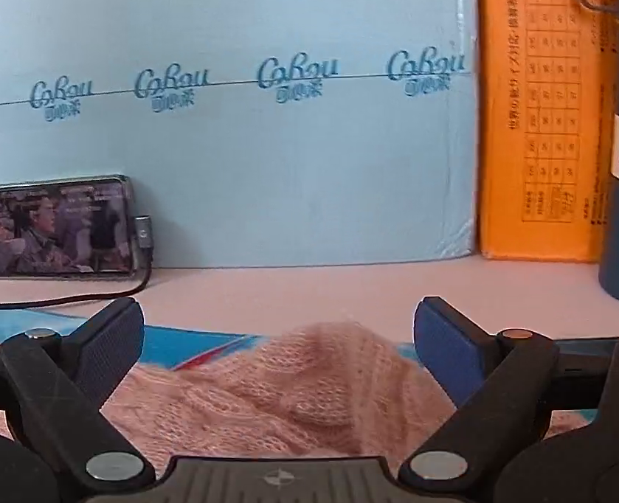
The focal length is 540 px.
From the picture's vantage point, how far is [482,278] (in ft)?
1.226

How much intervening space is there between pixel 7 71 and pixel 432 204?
33.1 cm

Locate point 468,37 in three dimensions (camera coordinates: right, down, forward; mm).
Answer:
(108, -140, 337)

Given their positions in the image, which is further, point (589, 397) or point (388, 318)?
point (388, 318)

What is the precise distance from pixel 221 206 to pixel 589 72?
0.903ft

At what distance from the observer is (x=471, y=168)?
37.4 cm

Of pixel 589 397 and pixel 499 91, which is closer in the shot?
pixel 589 397

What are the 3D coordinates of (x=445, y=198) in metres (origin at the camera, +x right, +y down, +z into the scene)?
(0.097, -0.036, 0.383)

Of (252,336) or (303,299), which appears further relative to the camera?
(303,299)

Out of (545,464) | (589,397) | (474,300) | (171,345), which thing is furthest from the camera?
(474,300)

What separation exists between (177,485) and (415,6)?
34.1 centimetres

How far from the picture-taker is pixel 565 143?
0.350 meters

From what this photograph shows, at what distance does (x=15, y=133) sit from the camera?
0.370 m

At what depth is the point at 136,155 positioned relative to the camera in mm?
374

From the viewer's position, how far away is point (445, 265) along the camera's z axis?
0.394 m

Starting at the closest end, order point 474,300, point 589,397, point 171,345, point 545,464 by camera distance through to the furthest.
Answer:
point 545,464 → point 589,397 → point 171,345 → point 474,300

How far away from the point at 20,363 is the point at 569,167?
366 millimetres

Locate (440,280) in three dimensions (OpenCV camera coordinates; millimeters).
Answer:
(90, 21, 373)

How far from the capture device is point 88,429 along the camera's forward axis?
0.216 ft

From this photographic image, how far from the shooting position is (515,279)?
36.6cm

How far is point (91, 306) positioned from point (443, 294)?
23.6cm

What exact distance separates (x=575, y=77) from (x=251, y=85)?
0.223 metres

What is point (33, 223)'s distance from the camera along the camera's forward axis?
0.385 metres
